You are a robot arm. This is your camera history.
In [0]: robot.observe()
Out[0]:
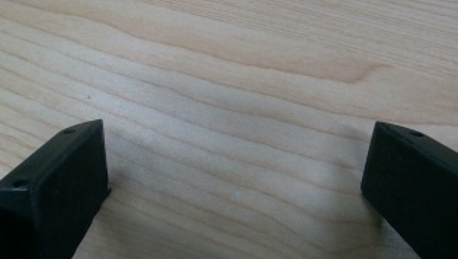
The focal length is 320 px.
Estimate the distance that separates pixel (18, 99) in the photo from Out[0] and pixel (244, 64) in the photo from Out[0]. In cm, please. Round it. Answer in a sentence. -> The direct distance between pixel (18, 99) in the photo from Out[0] and pixel (244, 64) in the photo from Out[0] works out to 9 centimeters.
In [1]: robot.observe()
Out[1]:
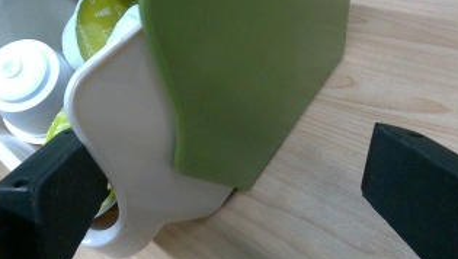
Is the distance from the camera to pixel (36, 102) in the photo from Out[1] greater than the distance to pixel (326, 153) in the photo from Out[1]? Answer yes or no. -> No
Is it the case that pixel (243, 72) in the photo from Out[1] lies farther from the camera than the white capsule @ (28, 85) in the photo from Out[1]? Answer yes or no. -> No
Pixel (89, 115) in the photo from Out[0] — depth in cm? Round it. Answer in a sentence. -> Looking through the camera, pixel (89, 115) in the photo from Out[0] is about 11 centimeters away.
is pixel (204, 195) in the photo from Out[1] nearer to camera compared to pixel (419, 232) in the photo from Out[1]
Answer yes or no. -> No
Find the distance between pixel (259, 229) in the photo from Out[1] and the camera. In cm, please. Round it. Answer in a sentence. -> The estimated depth of pixel (259, 229) in the photo from Out[1] from the camera is 16 centimeters.
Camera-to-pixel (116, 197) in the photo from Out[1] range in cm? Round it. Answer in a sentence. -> The distance from the camera to pixel (116, 197) in the photo from Out[1] is 9 centimeters.
